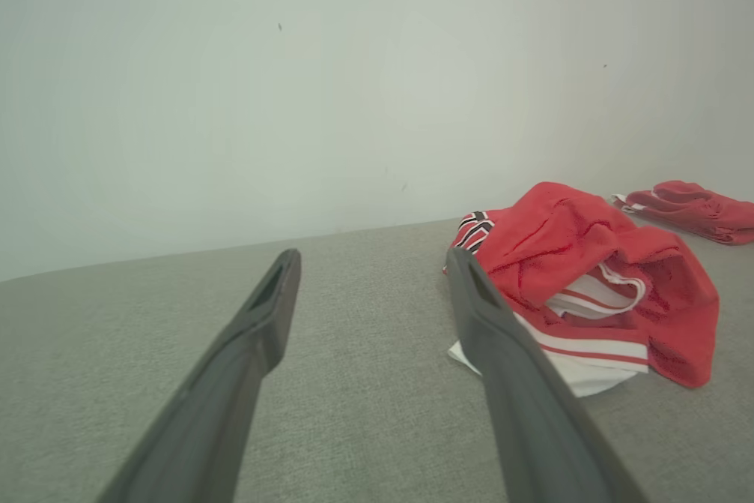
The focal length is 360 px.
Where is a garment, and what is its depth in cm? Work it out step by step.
Pixel: (586, 278)
Opposite edges: (522, 197), (690, 388)
Apparent size = sqrt((690 - 522)^2 + (388 - 197)^2) = 254 px
True size ≈ 17.7 cm
Depth = focal length * true size / apparent size = 360 * 17.7 / 254 = 25.1 cm
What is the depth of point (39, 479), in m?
0.187
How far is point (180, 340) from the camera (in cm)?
27.8
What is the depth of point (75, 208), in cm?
50.8
